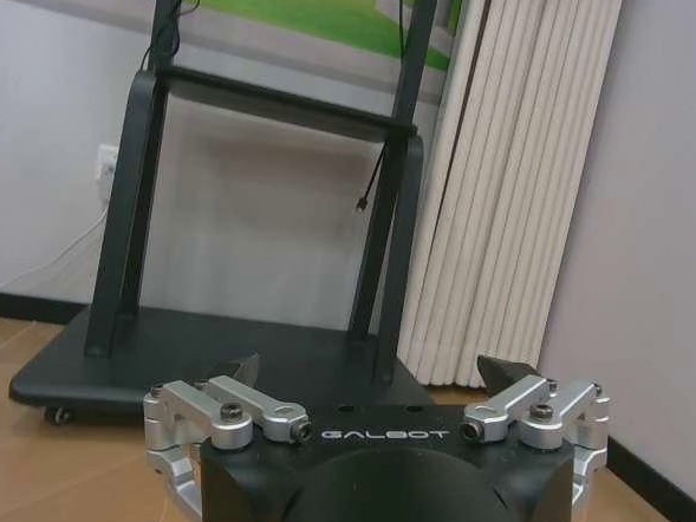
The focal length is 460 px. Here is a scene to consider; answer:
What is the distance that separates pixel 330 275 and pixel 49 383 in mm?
663

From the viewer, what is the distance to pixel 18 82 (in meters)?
0.976

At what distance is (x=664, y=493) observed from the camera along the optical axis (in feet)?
2.710

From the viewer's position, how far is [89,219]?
41.48 inches

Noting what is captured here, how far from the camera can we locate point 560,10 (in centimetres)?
102.7

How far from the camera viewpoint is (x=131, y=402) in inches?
27.06

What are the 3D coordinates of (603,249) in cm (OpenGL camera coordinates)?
(58.2, 2.6, -105.0)

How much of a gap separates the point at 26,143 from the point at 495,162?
1.047m

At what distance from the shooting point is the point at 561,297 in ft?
3.794

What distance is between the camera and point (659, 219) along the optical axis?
920 mm

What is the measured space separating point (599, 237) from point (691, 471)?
0.497 meters

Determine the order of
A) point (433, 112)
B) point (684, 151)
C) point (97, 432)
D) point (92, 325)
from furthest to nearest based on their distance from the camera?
point (433, 112) → point (684, 151) → point (92, 325) → point (97, 432)

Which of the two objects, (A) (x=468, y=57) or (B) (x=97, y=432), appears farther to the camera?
(A) (x=468, y=57)

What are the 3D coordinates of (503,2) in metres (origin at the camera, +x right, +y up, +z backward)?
(0.342, 0.567, -1.002)

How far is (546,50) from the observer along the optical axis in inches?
40.83

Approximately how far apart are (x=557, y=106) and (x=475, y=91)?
0.206 metres

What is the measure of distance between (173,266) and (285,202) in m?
0.311

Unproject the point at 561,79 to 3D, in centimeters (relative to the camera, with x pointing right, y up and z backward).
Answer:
(49.2, 41.8, -105.6)

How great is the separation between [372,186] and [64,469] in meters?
0.830

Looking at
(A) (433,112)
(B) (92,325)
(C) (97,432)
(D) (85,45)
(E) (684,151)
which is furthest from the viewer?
(A) (433,112)

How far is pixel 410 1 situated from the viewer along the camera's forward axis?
3.555 feet

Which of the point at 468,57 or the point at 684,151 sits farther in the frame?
the point at 468,57

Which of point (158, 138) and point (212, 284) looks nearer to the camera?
point (158, 138)
